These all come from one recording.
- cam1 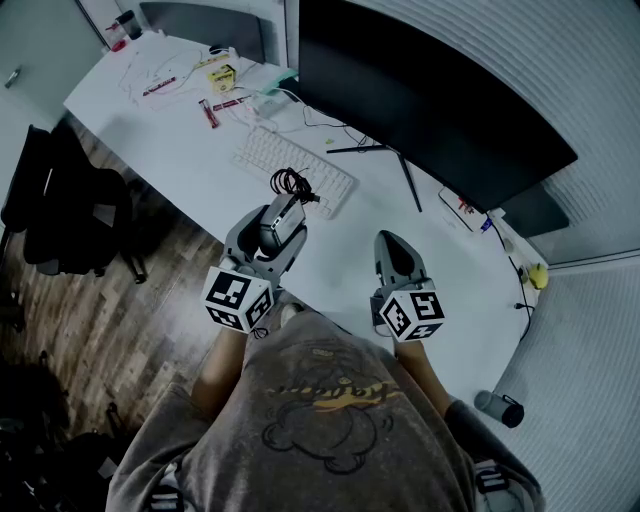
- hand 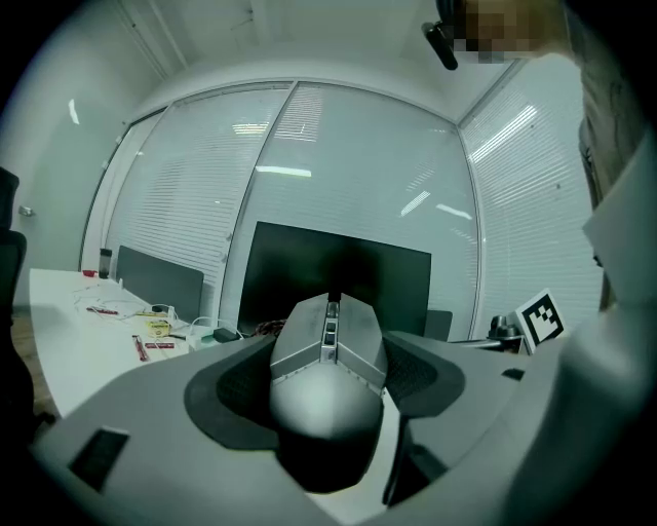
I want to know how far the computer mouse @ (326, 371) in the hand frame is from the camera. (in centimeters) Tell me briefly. Estimated at 6.5 centimeters.
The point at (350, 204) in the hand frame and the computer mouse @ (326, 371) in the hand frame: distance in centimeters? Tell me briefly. Looks like 67.4 centimeters.
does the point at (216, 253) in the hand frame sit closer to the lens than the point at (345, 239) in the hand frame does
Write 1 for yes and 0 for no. 0
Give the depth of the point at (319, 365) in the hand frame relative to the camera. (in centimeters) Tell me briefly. 6.7 centimeters, roughly.
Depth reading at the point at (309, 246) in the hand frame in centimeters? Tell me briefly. I'd say 46.5 centimeters.
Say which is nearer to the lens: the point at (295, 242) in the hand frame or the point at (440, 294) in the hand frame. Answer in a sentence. The closer one is the point at (295, 242) in the hand frame.
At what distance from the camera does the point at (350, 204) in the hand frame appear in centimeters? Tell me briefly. Somewhere near 66.0 centimeters.
